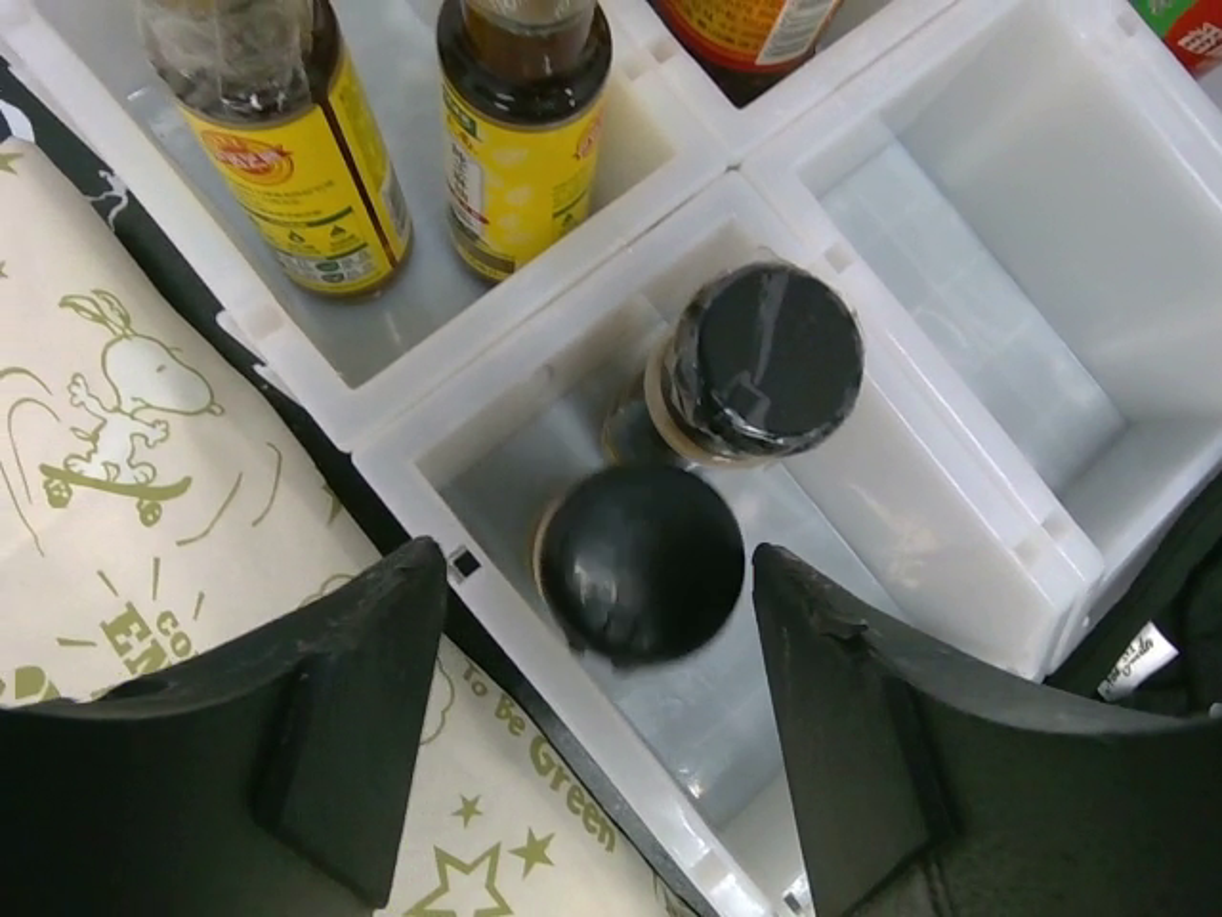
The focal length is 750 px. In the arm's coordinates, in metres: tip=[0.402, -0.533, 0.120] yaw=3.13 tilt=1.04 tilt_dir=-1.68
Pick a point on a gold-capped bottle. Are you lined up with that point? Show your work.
Gold-capped bottle: pixel (524, 62)
Where the gripper would land if lowered straight down: (604, 562)
Error right in the image ≈ -0.020 m
Error up in the image ≈ 0.093 m
Image right, in the arm's axes = (cos(yaw), sin(yaw)) = (cos(3.13), sin(3.13)) = (-1.000, 0.012)
Image up, in the arm's axes = (-sin(yaw), cos(yaw)) = (-0.012, -1.000)
Move = error right × image right + error up × image up = -0.020 × (-1.000, 0.012) + 0.093 × (-0.012, -1.000) = (0.019, -0.093) m
Target = tip + move = (0.402, -0.533) + (0.019, -0.093) = (0.421, -0.626) m
Length of the move = √(0.019² + (-0.093)²) = 0.095 m
Lined up (within 0.02 m)? 0.095 ≥ 0.02, so no
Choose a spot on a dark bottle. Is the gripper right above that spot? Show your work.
Dark bottle: pixel (753, 381)
Where the gripper would land if lowered straight down: (604, 562)
Error right in the image ≈ 0.029 m
Error up in the image ≈ 0.035 m
Image right, in the arm's axes = (cos(yaw), sin(yaw)) = (cos(3.13), sin(3.13)) = (-1.000, 0.012)
Image up, in the arm's axes = (-sin(yaw), cos(yaw)) = (-0.012, -1.000)
Move = error right × image right + error up × image up = 0.029 × (-1.000, 0.012) + 0.035 × (-0.012, -1.000) = (-0.029, -0.035) m
Target = tip + move = (0.402, -0.533) + (-0.029, -0.035) = (0.373, -0.568) m
Length of the move = √((-0.029)² + (-0.035)²) = 0.045 m
Lined up (within 0.02 m)? 0.045 ≥ 0.02, so no
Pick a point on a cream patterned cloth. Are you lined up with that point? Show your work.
Cream patterned cloth: pixel (172, 520)
Where the gripper would land if lowered straight down: (604, 562)
Error right in the image ≈ -0.105 m
Error up in the image ≈ 0.011 m
Image right, in the arm's axes = (cos(yaw), sin(yaw)) = (cos(3.13), sin(3.13)) = (-1.000, 0.012)
Image up, in the arm's axes = (-sin(yaw), cos(yaw)) = (-0.012, -1.000)
Move = error right × image right + error up × image up = -0.105 × (-1.000, 0.012) + 0.011 × (-0.012, -1.000) = (0.105, -0.012) m
Target = tip + move = (0.402, -0.533) + (0.105, -0.012) = (0.507, -0.545) m
Length of the move = √(0.105² + (-0.012)²) = 0.106 m
Lined up (within 0.02 m)? 0.106 ≥ 0.02, so no
